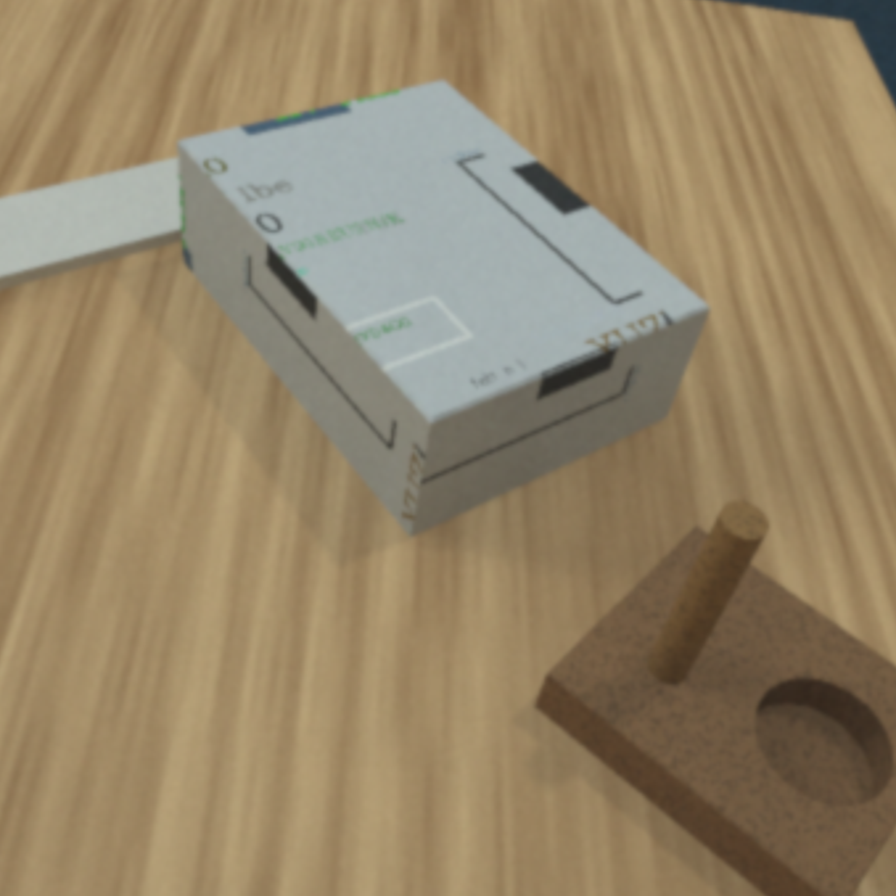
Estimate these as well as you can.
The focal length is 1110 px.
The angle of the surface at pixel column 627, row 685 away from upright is 90°.
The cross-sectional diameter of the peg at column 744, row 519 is 9 millimetres.
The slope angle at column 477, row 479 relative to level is 90°.
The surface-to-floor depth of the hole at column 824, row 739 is 11 millimetres.
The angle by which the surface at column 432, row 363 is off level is 0°.
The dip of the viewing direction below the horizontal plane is 46°.
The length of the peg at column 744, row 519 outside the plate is 49 millimetres.
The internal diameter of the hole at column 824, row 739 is 29 millimetres.
